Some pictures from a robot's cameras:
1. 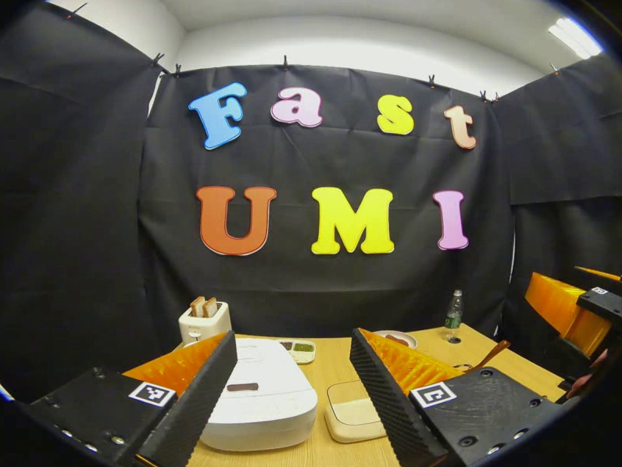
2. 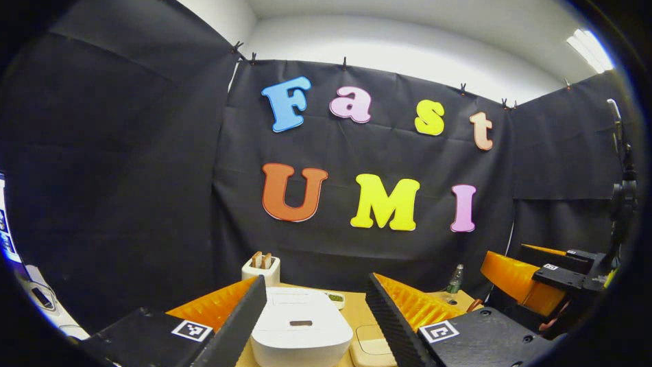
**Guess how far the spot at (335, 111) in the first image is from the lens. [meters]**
0.935 m

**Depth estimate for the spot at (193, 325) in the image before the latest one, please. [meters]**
0.564 m

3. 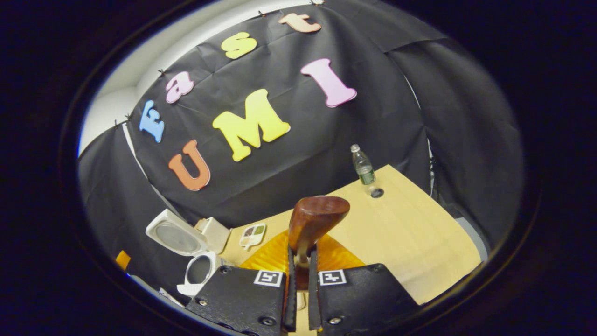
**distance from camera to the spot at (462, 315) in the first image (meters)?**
0.875 m

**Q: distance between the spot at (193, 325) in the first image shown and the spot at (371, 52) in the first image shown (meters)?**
1.558 m

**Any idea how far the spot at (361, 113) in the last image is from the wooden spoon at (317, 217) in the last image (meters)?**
0.774 m

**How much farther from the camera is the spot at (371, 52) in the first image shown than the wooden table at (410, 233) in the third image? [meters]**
0.652 m

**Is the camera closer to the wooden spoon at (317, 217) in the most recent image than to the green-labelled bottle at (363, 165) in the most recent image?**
Yes

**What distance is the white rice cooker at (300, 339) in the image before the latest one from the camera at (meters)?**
0.320 m

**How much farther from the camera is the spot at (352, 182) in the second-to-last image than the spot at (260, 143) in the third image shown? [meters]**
0.277 m

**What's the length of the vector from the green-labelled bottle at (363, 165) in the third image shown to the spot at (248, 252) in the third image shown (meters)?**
0.652 m

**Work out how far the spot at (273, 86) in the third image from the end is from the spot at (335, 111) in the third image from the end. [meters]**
0.310 m

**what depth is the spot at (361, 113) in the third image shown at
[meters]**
0.680 m

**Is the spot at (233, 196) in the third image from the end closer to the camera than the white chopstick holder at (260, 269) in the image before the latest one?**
No

